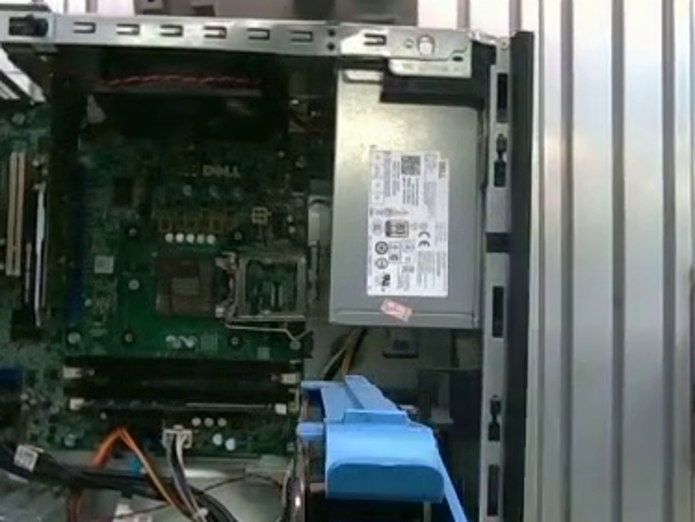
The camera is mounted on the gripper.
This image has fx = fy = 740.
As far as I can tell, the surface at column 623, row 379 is 0.561 m from the camera.
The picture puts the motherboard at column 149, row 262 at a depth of 0.518 m.
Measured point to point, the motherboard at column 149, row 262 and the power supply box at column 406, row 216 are 0.213 m apart.
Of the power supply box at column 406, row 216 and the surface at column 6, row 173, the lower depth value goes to the power supply box at column 406, row 216.
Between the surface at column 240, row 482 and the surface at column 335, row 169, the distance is 0.249 m.
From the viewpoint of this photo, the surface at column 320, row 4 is 0.552 m away.
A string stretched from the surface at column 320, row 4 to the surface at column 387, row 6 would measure 0.051 m.
